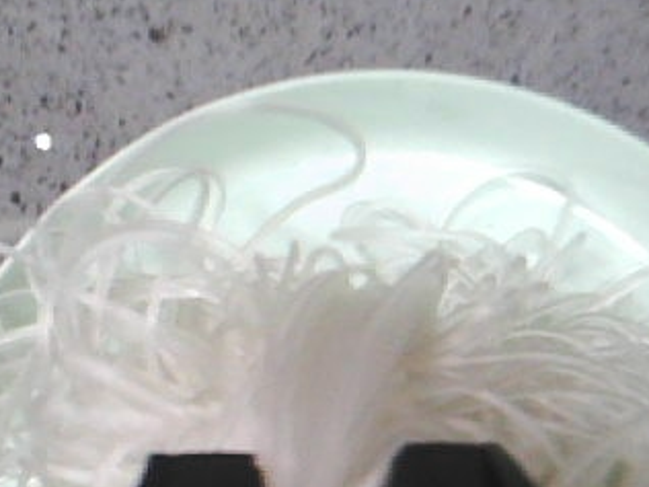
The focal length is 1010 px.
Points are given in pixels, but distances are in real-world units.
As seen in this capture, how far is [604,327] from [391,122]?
64 millimetres

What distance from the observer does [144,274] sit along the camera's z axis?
0.660 feet

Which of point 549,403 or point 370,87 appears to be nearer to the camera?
point 549,403

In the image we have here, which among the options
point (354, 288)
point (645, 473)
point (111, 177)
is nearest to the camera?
point (354, 288)

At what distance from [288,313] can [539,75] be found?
12.8 cm

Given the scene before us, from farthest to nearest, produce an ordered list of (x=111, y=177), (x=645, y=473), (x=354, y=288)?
(x=111, y=177) > (x=645, y=473) > (x=354, y=288)

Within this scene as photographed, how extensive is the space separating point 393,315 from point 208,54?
131 millimetres

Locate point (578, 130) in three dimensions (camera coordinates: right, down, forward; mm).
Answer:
(55, -24, 220)

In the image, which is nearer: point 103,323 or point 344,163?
point 103,323

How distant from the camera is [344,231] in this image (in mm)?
226

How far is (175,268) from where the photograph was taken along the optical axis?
0.220 meters

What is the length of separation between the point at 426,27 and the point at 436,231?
0.193 ft

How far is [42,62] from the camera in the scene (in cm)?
25.5

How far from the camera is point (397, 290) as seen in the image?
146 millimetres

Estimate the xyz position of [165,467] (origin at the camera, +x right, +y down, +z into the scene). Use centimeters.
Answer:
(-1.6, 2.3, 10.3)

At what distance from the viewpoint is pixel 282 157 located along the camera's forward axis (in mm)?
230

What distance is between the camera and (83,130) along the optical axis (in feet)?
0.812

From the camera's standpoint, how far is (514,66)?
24.9 centimetres

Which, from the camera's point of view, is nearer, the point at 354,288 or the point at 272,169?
the point at 354,288

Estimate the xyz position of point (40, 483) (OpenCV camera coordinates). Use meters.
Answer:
(-0.053, 0.045, 0.189)

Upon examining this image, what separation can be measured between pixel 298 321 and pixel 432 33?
0.131 metres

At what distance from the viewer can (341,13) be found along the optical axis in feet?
0.842

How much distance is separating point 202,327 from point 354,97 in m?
0.080
